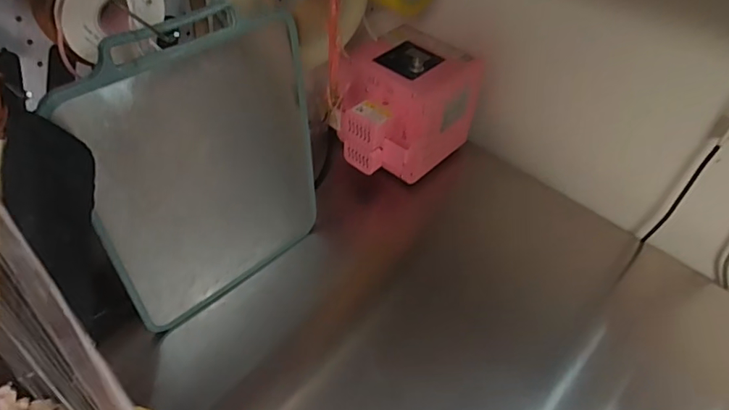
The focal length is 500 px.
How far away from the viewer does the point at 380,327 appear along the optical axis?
1.229m

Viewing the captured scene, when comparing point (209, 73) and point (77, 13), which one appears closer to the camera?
point (77, 13)

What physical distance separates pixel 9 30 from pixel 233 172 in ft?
0.879

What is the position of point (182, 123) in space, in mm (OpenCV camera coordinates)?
(-197, -88, 540)

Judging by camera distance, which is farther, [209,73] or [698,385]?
[698,385]

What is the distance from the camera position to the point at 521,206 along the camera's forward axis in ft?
3.349

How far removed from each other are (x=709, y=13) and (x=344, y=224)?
0.683 metres

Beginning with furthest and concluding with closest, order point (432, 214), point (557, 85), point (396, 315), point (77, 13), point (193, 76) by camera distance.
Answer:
point (396, 315) → point (432, 214) → point (557, 85) → point (193, 76) → point (77, 13)

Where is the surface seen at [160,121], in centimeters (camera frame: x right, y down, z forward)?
(-21.1, -8.7, 51.7)

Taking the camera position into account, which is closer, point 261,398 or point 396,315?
point 261,398

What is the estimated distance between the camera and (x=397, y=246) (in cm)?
111.4

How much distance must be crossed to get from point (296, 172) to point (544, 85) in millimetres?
595

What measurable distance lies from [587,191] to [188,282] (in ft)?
2.614

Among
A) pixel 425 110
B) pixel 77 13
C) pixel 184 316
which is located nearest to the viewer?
pixel 77 13

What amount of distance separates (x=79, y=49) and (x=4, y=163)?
5.50 inches

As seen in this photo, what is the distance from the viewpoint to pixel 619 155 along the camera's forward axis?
952 mm

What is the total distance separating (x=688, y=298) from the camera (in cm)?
90.9

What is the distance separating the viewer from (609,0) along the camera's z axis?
34.31 inches

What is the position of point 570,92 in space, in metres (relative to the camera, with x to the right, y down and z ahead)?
(0.411, -0.224, 0.994)

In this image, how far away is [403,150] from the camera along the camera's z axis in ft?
2.648

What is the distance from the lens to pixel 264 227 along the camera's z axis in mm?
718

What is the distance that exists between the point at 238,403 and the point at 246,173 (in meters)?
0.624

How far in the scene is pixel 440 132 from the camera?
85.7 centimetres
